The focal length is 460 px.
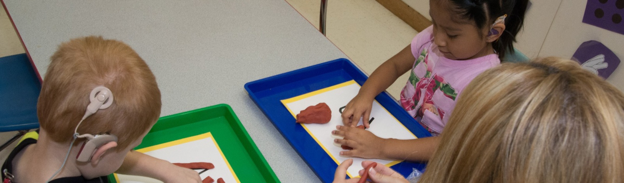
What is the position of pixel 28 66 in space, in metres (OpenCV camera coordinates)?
(-0.97, -0.09, 1.57)

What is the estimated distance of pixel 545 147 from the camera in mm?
526

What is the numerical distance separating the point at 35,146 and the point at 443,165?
2.29 feet

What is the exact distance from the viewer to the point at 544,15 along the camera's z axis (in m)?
2.22

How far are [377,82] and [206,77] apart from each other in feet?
1.49

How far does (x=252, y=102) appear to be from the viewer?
1.15m

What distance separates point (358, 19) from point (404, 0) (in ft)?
1.13

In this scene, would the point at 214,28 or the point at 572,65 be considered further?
the point at 214,28

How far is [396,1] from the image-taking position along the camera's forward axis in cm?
315

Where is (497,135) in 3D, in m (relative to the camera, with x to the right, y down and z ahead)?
(0.23, 0.05, 0.56)

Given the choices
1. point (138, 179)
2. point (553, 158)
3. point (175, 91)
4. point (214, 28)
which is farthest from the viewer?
point (214, 28)

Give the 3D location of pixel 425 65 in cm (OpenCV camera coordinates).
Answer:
(32, -7, 129)

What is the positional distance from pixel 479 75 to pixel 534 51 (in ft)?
6.45

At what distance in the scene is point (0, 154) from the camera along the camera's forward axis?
71.7 inches

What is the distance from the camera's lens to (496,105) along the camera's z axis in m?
0.57

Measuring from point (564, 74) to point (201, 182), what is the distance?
650mm

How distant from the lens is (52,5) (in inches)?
56.3

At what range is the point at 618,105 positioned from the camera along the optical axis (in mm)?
545

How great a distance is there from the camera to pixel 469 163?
1.98 ft

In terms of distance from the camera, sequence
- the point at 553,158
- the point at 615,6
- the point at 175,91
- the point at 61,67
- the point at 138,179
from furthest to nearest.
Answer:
the point at 615,6 > the point at 175,91 > the point at 138,179 > the point at 61,67 > the point at 553,158

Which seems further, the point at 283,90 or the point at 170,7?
the point at 170,7

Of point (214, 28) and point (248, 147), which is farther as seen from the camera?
point (214, 28)
